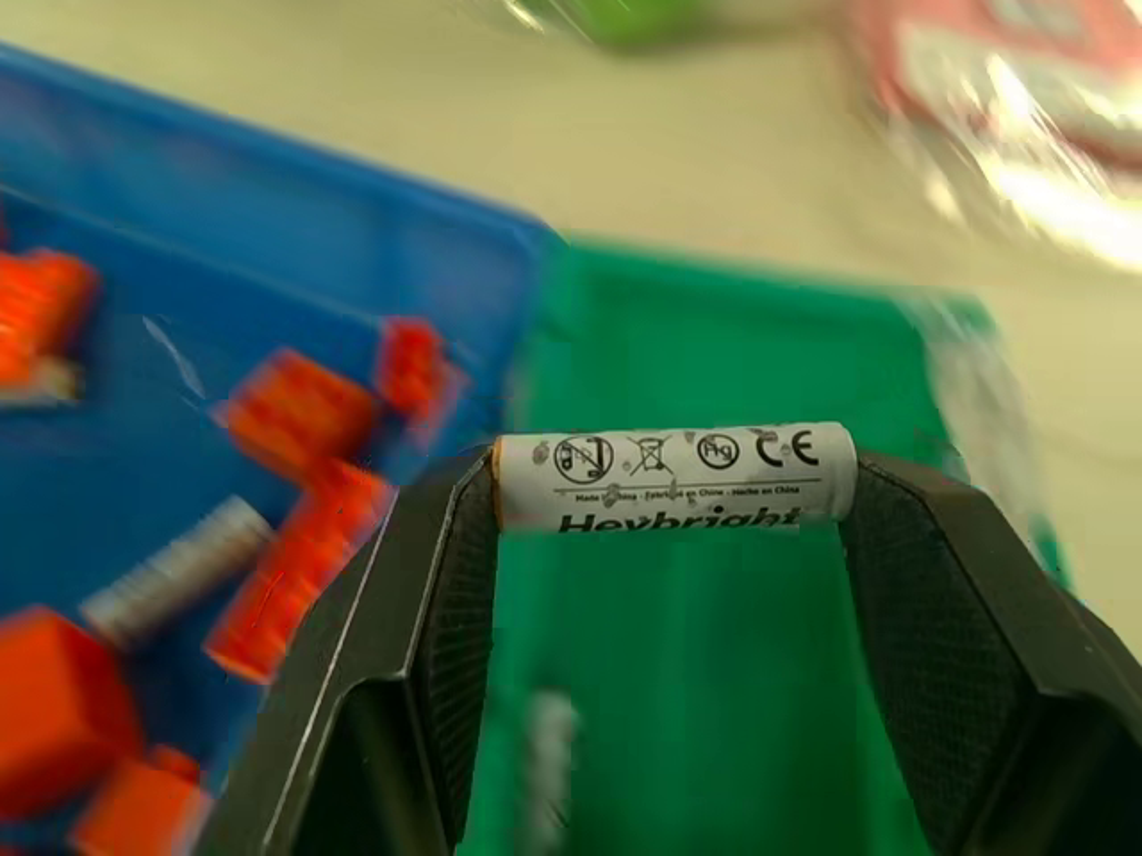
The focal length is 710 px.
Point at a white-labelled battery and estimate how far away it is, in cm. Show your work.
Pixel: (673, 478)
Edges: (500, 486), (854, 473)
Span in pixels = √((854 - 500)² + (486 - 473)²) = 354 px
Actual span ≈ 4.6 cm
Depth = focal length × actual span / span in pixels = 710 × 4.6 / 354 = 9.2 cm
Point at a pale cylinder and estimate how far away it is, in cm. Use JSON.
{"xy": [545, 751], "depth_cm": 15.2}
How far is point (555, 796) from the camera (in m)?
0.148
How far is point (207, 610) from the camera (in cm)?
18.2
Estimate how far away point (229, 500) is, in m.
0.198
